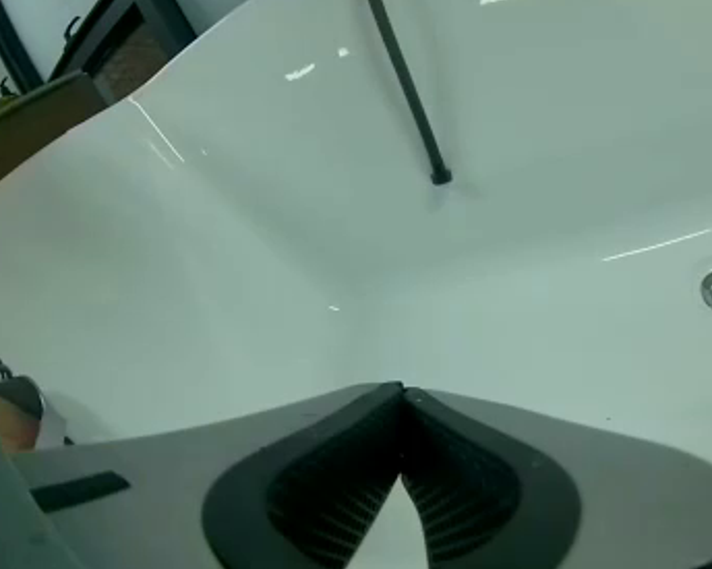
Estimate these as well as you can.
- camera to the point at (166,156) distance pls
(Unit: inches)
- 15.1 in
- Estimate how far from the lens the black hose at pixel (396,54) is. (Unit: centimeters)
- 25.7 cm
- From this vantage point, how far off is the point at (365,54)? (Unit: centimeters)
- 27.3 cm
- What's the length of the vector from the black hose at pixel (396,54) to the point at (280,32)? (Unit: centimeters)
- 13.7 cm
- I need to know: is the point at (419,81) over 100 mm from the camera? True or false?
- true
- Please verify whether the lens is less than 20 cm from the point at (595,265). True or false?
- false
